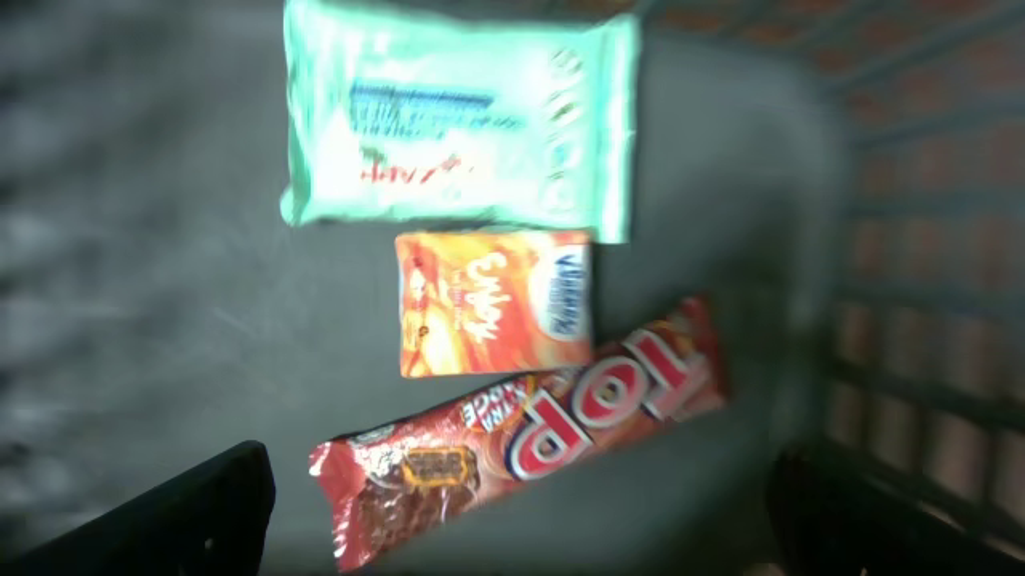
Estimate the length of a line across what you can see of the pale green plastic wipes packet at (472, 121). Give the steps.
Real size ≈ 13.0 cm
Edge pixels: (290, 112), (634, 129)
Size in pixels = √((634 - 290)² + (129 - 112)²) = 344 px
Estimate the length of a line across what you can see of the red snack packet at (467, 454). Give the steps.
Real size ≈ 17.2 cm
Edge pixels: (333, 508), (718, 355)
Size in pixels = √((718 - 333)² + (508 - 355)²) = 414 px
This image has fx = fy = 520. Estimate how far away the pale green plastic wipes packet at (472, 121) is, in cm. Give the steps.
Depth = focal length × real size / size in pixels = 520 × 13.0 / 344 = 19.7 cm
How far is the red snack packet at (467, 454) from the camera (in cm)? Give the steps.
Depth = focal length × real size / size in pixels = 520 × 17.2 / 414 = 21.6 cm
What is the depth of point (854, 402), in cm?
22.1
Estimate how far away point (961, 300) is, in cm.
18.1
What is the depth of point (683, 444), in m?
0.233
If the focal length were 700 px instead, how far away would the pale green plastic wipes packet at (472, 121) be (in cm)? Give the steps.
Depth = focal length × real size / size in pixels = 700 × 13.0 / 344 = 26.5 cm
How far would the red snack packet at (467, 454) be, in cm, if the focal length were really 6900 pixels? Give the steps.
Depth = focal length × real size / size in pixels = 6900 × 17.2 / 414 = 286.7 cm
